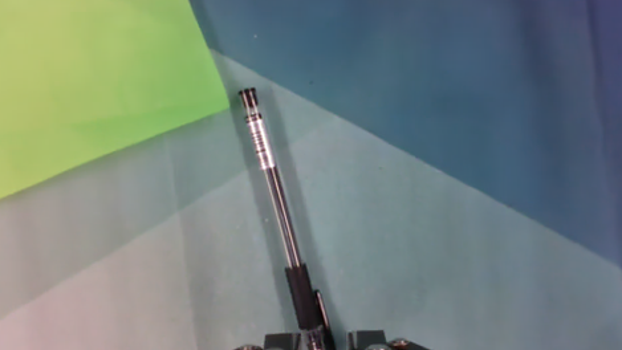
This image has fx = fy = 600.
Prompt: Say how far the spot at column 301, row 192 is from the spot at column 499, row 147. In inches, please. Roughly is fine.
Response: Around 4 in.

Prompt: the camera and the spot at column 610, row 106 less than 5 in apart? Yes or no?
Response: no

Prompt: The spot at column 190, row 329: less than 5.5 in from camera? Yes or no?
Response: no

Prompt: please estimate depth for the spot at column 308, row 92
In inches, please. Roughly is fine.
Response: The depth is 11 in.

Prompt: Estimate the distance that separates the spot at column 492, row 88 and the spot at column 610, row 106. In inches, please. Roughly is fine.
Response: They're about 2 in apart.

Prompt: I want to know how far the spot at column 492, row 88 is from the camera. In inches, please. Roughly is fine.
Response: Somewhere near 11 in.

Prompt: What's the depth to the spot at column 301, row 192, in inches? Roughly is fine.
Response: About 11 in.

Prompt: how far between the spot at column 85, row 294 and the spot at column 190, row 329
In inches, please. Roughly is fine.
Response: Around 2 in, point to point.

